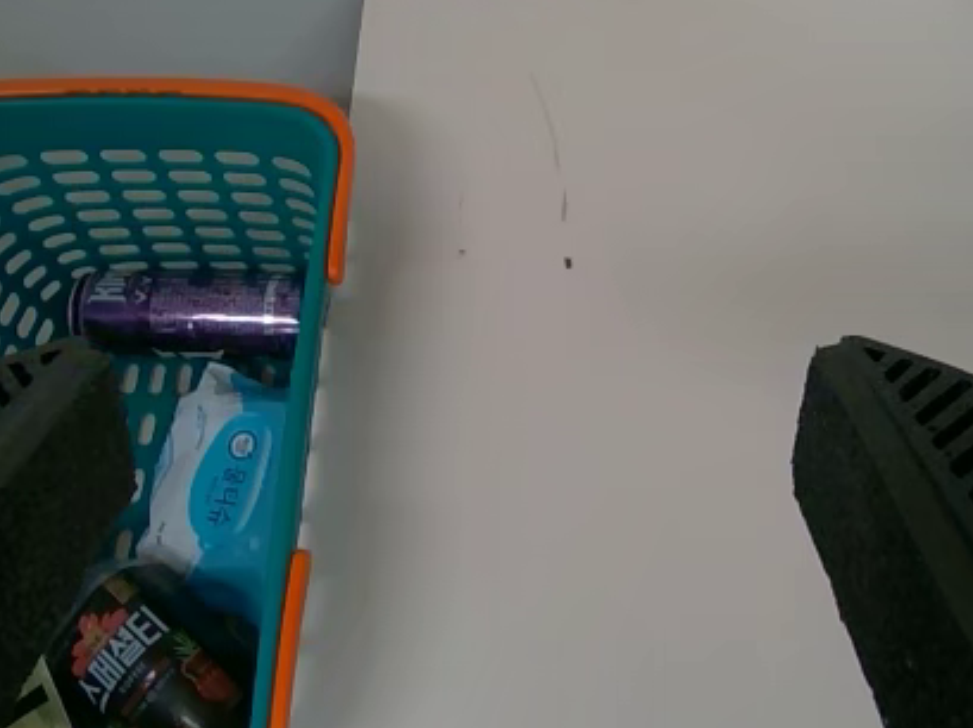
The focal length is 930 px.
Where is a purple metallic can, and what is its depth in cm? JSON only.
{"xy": [124, 310], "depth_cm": 58.1}
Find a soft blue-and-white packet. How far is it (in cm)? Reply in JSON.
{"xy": [220, 462], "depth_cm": 55.2}
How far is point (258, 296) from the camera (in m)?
0.585
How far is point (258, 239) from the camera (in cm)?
59.9
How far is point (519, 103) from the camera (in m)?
0.553
